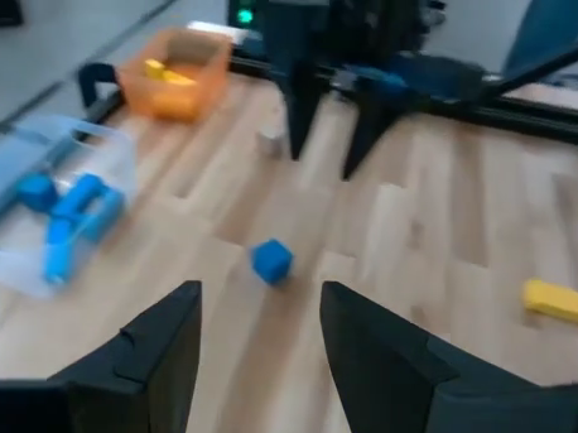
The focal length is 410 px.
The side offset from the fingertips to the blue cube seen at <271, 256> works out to 3.1 centimeters to the right.
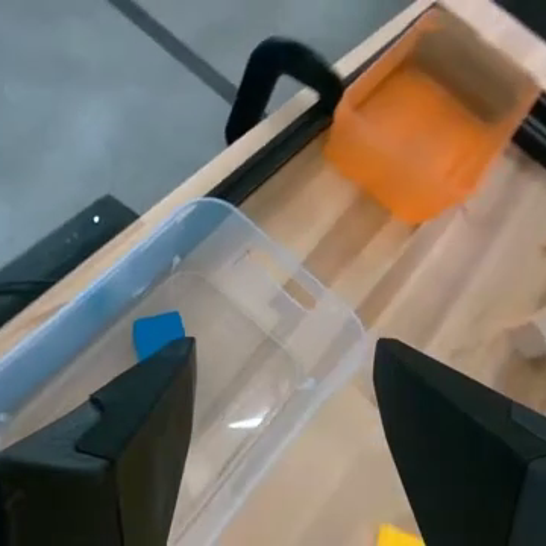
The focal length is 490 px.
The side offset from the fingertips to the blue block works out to 6.7 centimeters to the left.
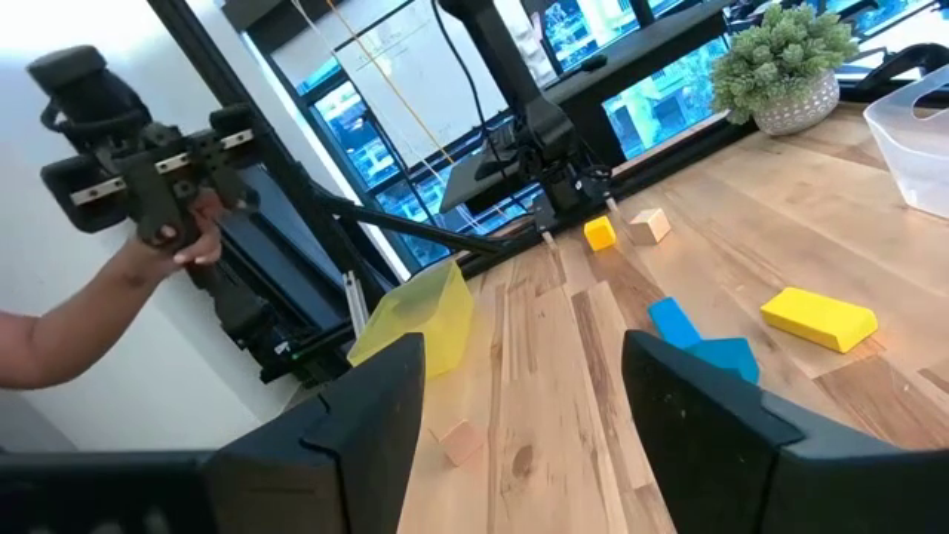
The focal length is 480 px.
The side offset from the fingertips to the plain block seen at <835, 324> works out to 20.8 centimeters to the right.
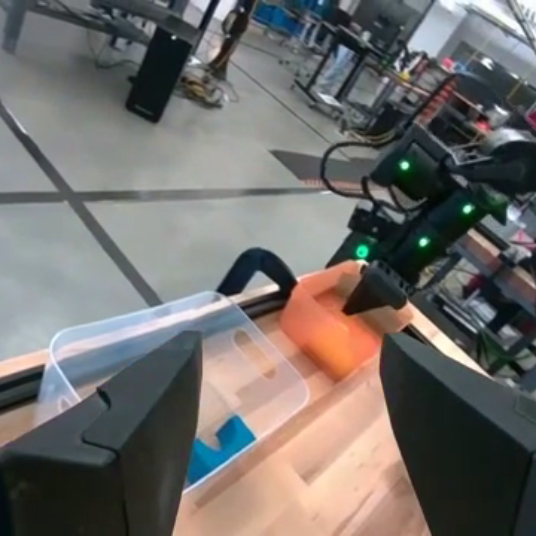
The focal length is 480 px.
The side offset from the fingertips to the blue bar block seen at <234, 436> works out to 3.0 centimeters to the left.
